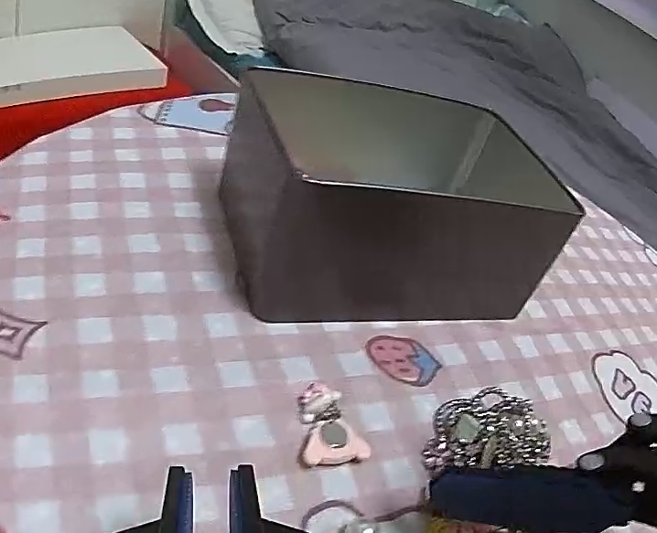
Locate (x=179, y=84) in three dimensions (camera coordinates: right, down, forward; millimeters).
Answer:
(-307, -404, 1163)

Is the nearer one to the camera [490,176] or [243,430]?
[243,430]

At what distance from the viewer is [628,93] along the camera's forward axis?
1.563 metres

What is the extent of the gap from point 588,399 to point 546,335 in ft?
0.129

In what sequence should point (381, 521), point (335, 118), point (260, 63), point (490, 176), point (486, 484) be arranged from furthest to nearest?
point (260, 63), point (490, 176), point (335, 118), point (381, 521), point (486, 484)

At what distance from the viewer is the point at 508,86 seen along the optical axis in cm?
125.2

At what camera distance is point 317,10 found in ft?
3.850

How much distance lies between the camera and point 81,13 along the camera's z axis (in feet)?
3.904

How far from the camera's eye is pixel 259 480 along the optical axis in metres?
0.169

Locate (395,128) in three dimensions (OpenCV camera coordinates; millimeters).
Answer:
(36, -72, 288)

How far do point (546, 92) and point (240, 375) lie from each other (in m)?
1.362

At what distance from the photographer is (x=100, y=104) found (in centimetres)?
103.2

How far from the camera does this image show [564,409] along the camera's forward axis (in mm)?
239

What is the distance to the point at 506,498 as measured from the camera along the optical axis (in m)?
0.143

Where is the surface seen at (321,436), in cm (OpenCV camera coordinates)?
(-0.1, 5.8, 18.8)

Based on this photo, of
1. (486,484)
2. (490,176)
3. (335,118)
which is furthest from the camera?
(490,176)

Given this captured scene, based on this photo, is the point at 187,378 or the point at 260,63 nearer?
the point at 187,378

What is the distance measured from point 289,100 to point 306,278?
9.6 centimetres

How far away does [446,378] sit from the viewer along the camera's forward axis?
0.229 metres

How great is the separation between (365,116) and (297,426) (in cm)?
16.0

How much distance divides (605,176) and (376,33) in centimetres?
58.1

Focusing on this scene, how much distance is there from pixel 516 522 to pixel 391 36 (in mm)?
1252

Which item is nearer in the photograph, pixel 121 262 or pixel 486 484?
pixel 486 484
